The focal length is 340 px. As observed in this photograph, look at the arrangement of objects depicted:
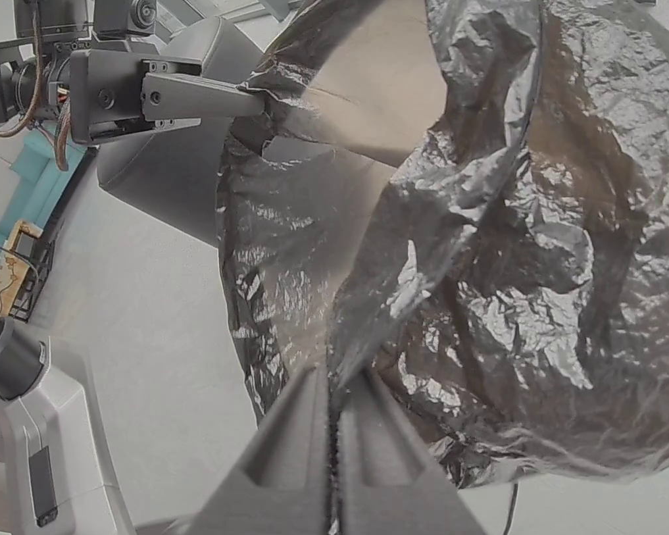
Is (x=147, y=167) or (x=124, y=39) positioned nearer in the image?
(x=124, y=39)

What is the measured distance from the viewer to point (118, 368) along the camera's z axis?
1131mm

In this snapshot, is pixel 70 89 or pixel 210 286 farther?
pixel 210 286

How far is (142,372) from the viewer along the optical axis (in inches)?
40.18

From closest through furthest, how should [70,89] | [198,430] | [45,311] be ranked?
[70,89] → [198,430] → [45,311]

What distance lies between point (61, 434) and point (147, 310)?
2.952 ft

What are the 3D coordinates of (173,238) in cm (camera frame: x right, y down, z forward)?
(-58.2, -8.5, 117.0)

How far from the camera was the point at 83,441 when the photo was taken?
0.294 meters

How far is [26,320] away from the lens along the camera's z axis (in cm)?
258.4

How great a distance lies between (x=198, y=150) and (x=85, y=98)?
241 mm

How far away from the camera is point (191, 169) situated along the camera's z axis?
1.240ft

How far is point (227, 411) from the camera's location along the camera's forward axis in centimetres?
74.6

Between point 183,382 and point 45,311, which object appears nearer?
point 183,382

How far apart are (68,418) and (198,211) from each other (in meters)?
0.300

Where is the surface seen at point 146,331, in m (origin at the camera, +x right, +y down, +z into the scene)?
(-0.624, 0.241, 1.080)

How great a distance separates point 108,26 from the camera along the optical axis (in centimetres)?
14.5

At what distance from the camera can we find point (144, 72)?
0.159 m

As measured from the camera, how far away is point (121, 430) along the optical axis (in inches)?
39.29

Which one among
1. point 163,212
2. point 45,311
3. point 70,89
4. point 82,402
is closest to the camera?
point 70,89

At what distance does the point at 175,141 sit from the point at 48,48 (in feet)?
0.631

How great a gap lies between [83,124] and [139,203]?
0.313 meters

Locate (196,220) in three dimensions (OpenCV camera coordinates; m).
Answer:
(-0.196, -0.060, 0.461)

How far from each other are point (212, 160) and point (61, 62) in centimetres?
22.6
